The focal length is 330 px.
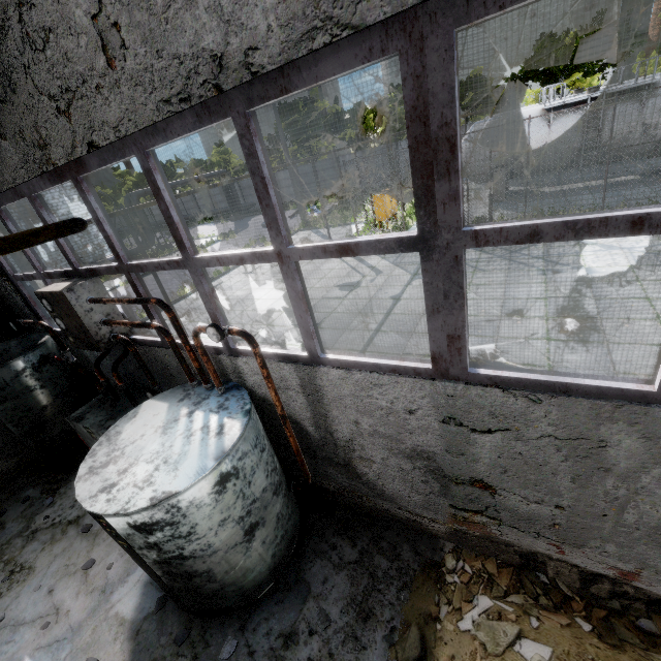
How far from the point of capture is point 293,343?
9766 mm

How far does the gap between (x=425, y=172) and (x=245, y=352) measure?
113 inches

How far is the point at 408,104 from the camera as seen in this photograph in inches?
77.9

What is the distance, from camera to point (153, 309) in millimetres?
4637

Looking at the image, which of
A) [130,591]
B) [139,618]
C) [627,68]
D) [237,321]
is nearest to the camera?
[139,618]

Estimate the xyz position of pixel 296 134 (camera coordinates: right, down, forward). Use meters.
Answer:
(-3.64, -21.24, 35.88)

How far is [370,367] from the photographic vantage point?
3252 millimetres

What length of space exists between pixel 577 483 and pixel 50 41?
19.5 ft

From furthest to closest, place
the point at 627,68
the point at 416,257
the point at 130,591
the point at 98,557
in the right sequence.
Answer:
the point at 627,68 → the point at 416,257 → the point at 98,557 → the point at 130,591

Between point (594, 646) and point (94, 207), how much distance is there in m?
6.77

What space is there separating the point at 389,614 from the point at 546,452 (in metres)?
2.58

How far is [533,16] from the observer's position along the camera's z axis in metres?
65.9

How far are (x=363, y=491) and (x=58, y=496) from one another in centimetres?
617

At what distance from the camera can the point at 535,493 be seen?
10.1ft

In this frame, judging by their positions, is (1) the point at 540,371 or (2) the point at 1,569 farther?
(2) the point at 1,569

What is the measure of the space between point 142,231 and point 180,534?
3222 cm

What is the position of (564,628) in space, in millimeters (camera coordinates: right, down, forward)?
(2201, 2803, 3109)

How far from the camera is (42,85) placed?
3209 mm

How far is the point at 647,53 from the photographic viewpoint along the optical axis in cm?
4300

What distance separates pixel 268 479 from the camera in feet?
13.2

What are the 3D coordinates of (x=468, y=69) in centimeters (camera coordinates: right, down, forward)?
(3040, -5750, 7288)

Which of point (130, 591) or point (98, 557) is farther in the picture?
point (98, 557)

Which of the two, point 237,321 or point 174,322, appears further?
point 237,321
